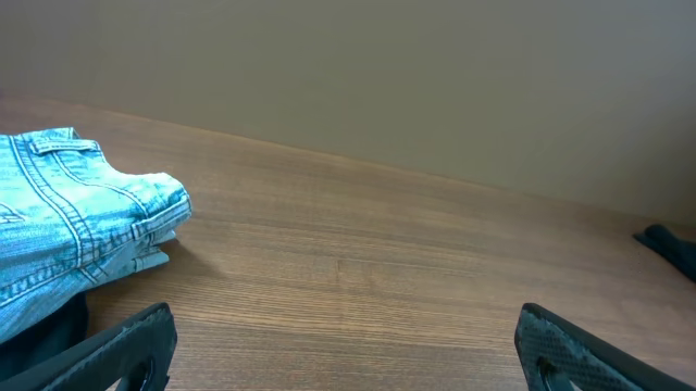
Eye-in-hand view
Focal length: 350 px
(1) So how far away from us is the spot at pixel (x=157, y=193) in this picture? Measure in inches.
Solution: ~10.7 inches
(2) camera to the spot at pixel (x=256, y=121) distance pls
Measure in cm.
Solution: ~58.5 centimetres
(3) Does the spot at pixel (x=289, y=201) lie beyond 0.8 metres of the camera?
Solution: no
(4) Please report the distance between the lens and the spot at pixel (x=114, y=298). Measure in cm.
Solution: ~27.7 centimetres
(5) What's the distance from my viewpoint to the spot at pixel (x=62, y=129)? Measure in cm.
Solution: ~34.2 centimetres
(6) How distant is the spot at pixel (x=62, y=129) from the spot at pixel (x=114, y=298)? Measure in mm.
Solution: ~186 millimetres
